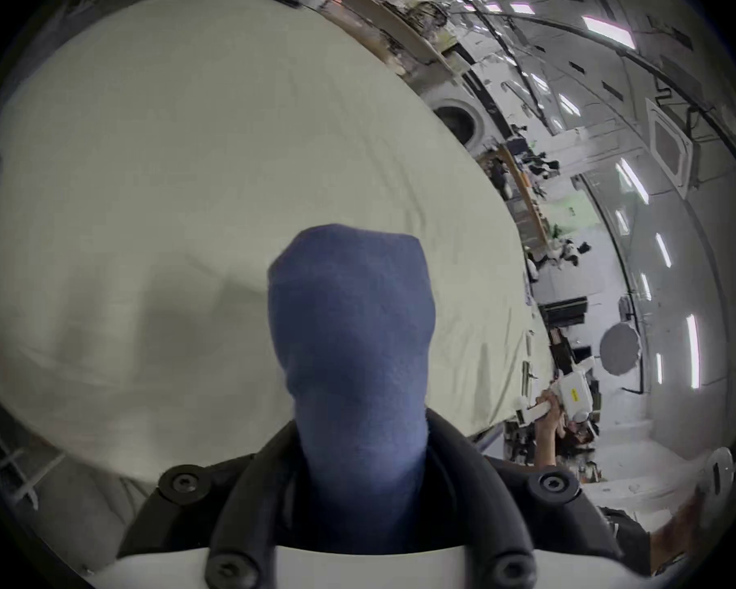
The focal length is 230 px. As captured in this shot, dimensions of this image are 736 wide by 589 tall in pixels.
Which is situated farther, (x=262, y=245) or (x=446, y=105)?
(x=446, y=105)

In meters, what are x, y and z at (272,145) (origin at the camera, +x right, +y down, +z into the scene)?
(-0.113, -0.176, 0.222)

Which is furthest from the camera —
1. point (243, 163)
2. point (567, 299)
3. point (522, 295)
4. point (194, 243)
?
point (567, 299)

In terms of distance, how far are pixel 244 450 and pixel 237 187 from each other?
9.67 inches

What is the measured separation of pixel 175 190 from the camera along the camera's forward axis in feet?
0.47

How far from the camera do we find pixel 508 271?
2.844 feet

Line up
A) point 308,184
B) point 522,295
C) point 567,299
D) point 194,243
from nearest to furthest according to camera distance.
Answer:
1. point 194,243
2. point 308,184
3. point 522,295
4. point 567,299

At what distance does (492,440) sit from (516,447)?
2995mm

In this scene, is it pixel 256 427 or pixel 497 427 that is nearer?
pixel 256 427

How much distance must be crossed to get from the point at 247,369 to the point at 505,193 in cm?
511.7

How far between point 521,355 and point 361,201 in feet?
2.97

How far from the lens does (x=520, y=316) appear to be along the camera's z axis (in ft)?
2.91

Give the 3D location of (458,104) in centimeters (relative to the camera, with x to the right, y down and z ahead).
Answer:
(56.9, -118.5, 105.2)

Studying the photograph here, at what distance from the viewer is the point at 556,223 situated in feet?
12.95

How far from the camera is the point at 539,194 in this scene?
3.69m

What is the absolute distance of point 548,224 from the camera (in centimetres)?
402.4

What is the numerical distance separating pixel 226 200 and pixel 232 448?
223 millimetres

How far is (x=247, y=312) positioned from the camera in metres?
0.18

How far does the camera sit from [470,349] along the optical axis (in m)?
0.49

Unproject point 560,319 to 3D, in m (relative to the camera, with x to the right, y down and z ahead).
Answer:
(4.994, 0.666, 4.622)

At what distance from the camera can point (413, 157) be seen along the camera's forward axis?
472 mm

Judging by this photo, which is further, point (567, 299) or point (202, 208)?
point (567, 299)

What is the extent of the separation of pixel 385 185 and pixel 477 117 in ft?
4.53
